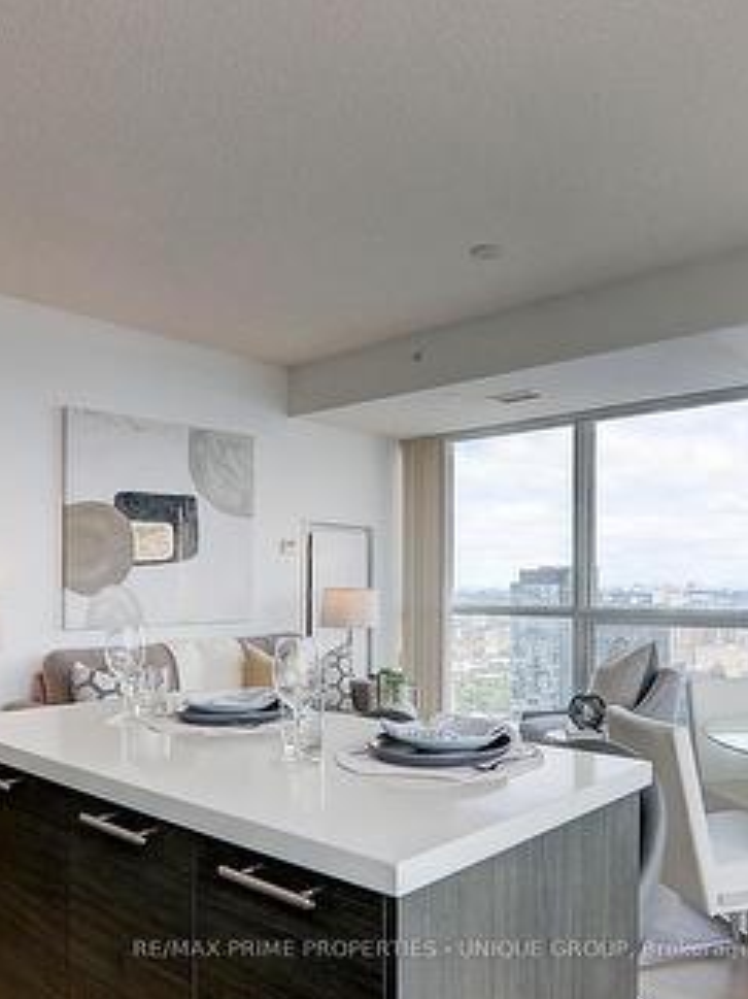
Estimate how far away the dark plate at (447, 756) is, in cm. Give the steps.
Edge pixels: (369, 752), (507, 751)
Actual size ~ 26.0 cm
Apparent size = sqrt((507 - 369)**2 + (752 - 751)**2) = 138 px
Focal length ~ 860 px
Distance from the camera = focal length * actual size / apparent size = 860 * 26.0 / 138 = 162.0 cm
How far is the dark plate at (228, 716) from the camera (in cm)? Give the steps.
Edge pixels: (176, 716), (279, 717)
Actual size ~ 24.6 cm
Apparent size = sqrt((279 - 176)**2 + (717 - 716)**2) = 103 px
Distance from the camera = focal length * actual size / apparent size = 860 * 24.6 / 103 = 205.4 cm
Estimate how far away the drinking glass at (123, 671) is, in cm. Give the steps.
Edge pixels: (125, 625), (125, 714)
Actual size ~ 22.8 cm
Apparent size = 714 - 625 = 89 px
Distance from the camera = focal length * actual size / apparent size = 860 * 22.8 / 89 = 220.3 cm
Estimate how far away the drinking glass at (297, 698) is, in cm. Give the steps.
Edge pixels: (299, 636), (299, 759)
Actual size ~ 24.9 cm
Apparent size = 759 - 636 = 123 px
Distance from the camera = focal length * actual size / apparent size = 860 * 24.9 / 123 = 174.1 cm
